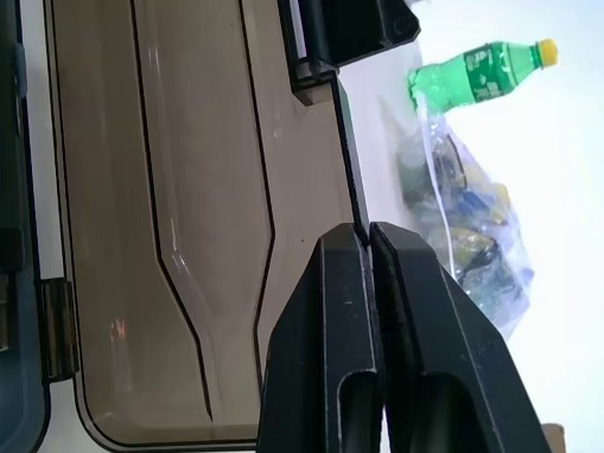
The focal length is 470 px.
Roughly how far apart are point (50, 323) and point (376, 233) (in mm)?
100

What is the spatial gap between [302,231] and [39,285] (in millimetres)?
79

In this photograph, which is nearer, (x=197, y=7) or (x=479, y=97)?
(x=197, y=7)

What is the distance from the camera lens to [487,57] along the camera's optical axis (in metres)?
0.55

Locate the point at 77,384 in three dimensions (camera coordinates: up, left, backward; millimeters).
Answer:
(-49, 69, -143)

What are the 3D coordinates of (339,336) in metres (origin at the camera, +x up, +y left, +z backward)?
(-0.015, -0.005, -0.063)

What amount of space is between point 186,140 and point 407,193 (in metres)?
0.39

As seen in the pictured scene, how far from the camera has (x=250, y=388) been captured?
127mm

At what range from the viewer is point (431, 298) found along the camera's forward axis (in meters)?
0.07

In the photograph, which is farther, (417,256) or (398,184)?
(398,184)

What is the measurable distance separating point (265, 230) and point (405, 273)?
2.20 inches

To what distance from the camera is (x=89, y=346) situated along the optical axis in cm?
14.1

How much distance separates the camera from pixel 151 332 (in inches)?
5.31

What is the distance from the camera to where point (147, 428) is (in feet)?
0.45

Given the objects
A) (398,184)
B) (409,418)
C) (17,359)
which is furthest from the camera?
(398,184)

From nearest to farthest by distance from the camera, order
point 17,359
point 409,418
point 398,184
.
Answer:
point 409,418, point 17,359, point 398,184

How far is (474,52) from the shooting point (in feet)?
1.87

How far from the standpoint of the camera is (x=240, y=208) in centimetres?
12.4

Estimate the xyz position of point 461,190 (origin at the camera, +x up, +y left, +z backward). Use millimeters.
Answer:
(41, -179, -522)

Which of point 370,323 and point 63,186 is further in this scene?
point 63,186

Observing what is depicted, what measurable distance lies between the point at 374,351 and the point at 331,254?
0.068 feet

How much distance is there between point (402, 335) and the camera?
6.6 cm

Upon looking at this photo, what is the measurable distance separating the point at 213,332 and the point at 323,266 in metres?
0.06
